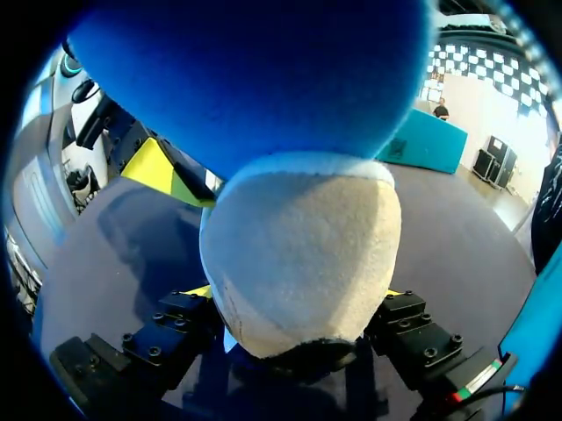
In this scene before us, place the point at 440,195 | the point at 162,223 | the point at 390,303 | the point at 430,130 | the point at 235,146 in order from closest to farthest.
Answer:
1. the point at 235,146
2. the point at 390,303
3. the point at 162,223
4. the point at 440,195
5. the point at 430,130

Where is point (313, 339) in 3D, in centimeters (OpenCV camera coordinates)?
(0.7, 4.5, 5.5)

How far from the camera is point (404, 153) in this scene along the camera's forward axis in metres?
0.350

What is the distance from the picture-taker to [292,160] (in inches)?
1.92

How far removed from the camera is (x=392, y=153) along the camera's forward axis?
35.1 cm

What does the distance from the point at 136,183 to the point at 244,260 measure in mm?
368

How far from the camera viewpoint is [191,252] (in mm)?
160

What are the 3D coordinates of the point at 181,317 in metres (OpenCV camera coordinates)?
(-0.047, 0.043, 0.058)

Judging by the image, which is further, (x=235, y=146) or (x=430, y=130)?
(x=430, y=130)

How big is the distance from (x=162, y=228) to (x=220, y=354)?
158 millimetres

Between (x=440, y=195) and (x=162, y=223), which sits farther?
(x=440, y=195)

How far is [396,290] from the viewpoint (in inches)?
5.37

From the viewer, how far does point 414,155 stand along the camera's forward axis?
13.95 inches

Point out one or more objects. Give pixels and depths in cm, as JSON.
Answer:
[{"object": "shoe", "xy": [303, 254], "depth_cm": 5.1}]

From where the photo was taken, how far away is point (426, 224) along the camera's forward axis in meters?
0.209

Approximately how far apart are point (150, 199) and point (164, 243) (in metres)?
0.116

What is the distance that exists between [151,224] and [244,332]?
20.7 centimetres

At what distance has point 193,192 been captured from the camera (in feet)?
0.213
